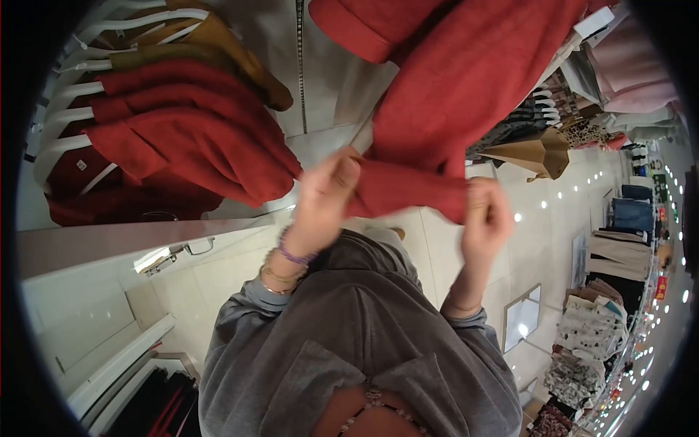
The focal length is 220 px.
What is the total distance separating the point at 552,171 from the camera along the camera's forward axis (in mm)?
638

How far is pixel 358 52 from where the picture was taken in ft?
0.43

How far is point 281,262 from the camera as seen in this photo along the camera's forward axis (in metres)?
0.25

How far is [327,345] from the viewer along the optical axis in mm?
199

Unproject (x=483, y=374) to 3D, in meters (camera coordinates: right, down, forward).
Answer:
(0.142, 0.170, 0.182)

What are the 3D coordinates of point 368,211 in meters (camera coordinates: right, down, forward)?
(0.009, -0.012, 0.200)

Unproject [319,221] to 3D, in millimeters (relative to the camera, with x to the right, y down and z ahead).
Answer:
(-33, -3, 192)

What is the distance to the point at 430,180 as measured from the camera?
185 mm

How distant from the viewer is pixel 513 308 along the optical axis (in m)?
2.02

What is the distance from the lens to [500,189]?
6.89 inches

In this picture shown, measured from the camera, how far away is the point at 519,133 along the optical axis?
66.3 cm

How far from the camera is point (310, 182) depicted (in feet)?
0.61
